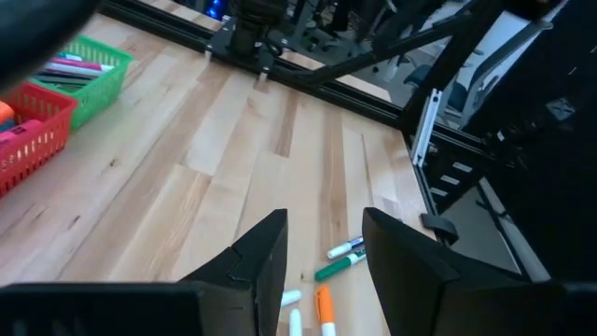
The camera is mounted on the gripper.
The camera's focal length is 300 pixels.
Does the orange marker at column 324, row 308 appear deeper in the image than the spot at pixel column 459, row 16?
Nope.
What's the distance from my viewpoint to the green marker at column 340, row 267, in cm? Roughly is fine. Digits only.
32
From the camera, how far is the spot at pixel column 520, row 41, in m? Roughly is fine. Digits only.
1.91
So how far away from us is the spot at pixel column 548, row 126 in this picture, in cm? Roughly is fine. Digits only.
59
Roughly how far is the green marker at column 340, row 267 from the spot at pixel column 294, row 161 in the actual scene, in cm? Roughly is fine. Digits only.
17
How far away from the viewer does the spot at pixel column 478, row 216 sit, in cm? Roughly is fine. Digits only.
211
